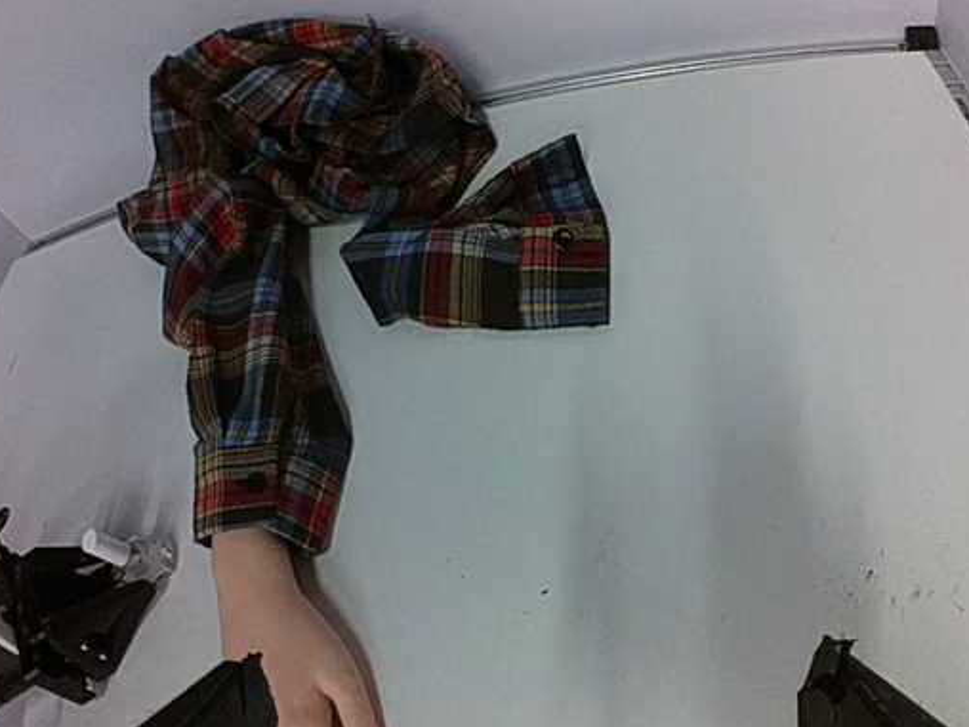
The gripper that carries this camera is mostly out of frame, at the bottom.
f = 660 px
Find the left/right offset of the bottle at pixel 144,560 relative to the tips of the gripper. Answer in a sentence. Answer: The arm's lateral step to align the jaws with the bottle at pixel 144,560 is 0.266 meters left.
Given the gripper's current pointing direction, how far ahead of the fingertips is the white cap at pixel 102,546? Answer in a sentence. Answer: The along-axis distance from the fingertips to the white cap at pixel 102,546 works out to 0.194 meters.
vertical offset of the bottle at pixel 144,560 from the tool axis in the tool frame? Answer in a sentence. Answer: The gripper's vertical error to the bottle at pixel 144,560, expressed in its own frame, is 0.195 meters down.
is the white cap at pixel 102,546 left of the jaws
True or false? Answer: True.
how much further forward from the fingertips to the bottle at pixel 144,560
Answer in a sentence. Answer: The axial distance from the jaws to the bottle at pixel 144,560 is 0.215 meters.
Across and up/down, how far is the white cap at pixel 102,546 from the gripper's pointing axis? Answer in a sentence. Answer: The in-plane displacement from the gripper axis to the white cap at pixel 102,546 amounts to 0.278 meters left and 0.167 meters down.
